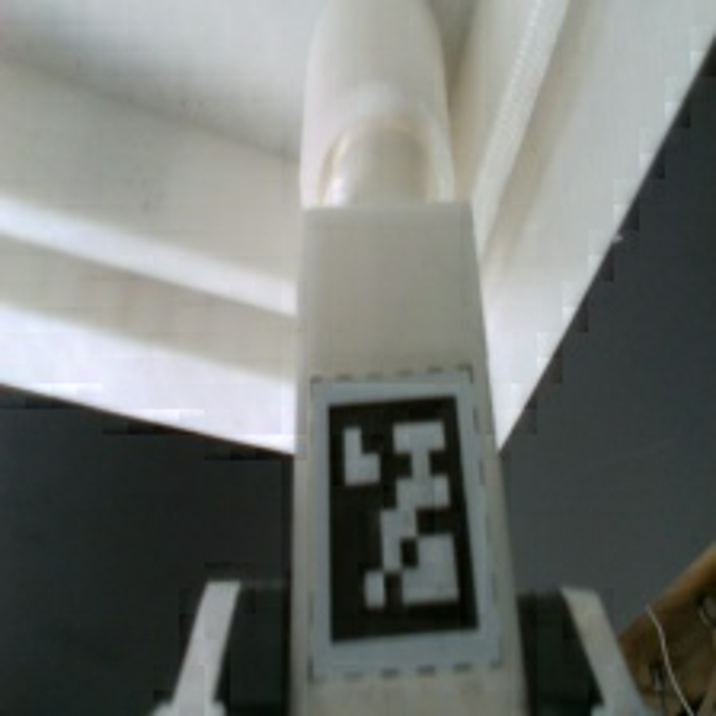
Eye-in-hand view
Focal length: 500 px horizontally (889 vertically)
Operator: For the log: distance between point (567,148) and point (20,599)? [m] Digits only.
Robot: 0.292
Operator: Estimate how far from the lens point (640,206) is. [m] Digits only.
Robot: 0.147
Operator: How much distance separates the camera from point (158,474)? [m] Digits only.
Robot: 0.211
